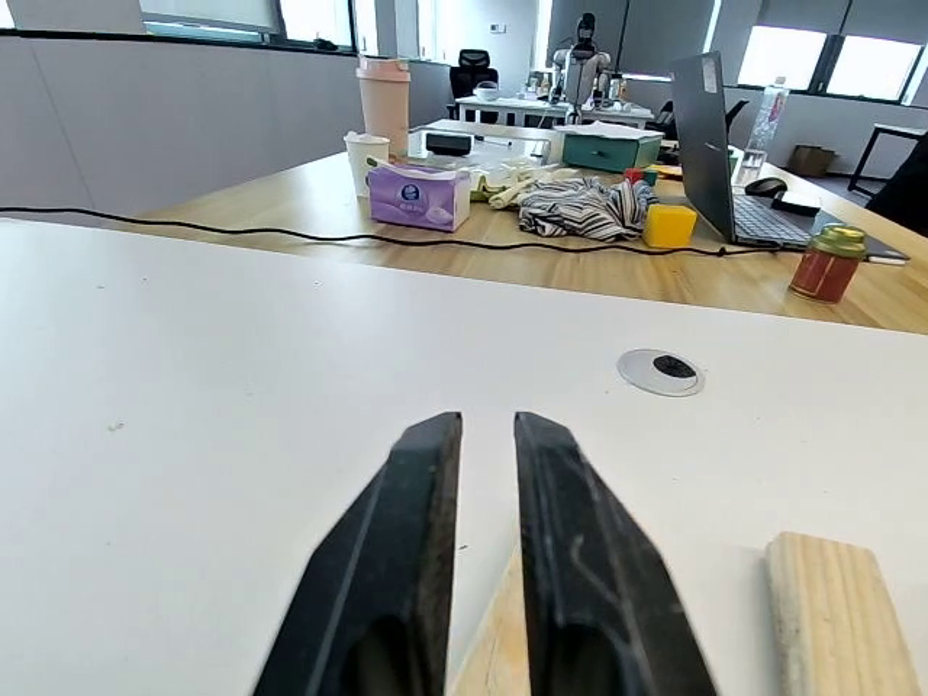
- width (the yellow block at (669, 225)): 6.3 cm.
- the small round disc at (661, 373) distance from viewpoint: 31.7 cm.
